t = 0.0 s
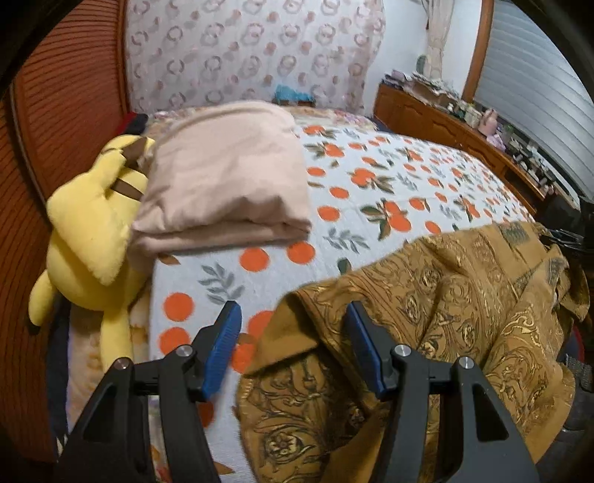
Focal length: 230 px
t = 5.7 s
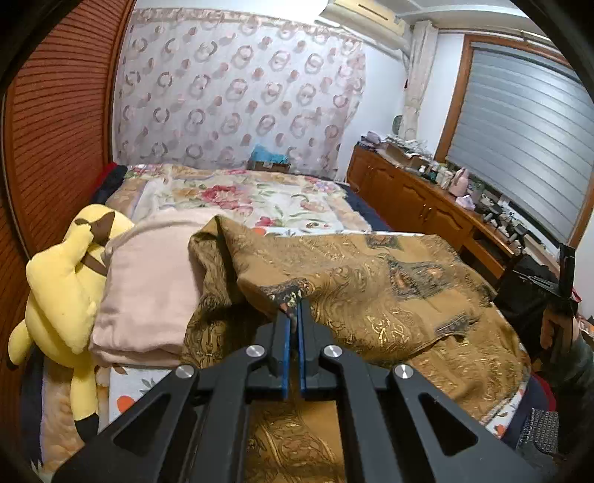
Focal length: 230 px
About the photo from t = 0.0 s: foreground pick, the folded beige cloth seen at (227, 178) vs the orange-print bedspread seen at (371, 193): folded beige cloth
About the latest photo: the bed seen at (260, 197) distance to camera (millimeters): 1143
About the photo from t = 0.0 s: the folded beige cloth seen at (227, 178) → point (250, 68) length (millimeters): 1948
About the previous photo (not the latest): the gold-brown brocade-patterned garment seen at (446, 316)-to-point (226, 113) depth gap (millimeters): 126
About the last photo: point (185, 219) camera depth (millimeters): 295
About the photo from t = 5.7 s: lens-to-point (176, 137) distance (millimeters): 1609
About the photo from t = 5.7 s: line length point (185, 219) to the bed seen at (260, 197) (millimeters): 874
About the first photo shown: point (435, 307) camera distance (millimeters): 126
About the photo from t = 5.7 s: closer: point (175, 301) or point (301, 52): point (175, 301)
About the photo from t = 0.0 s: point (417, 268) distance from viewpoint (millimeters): 148
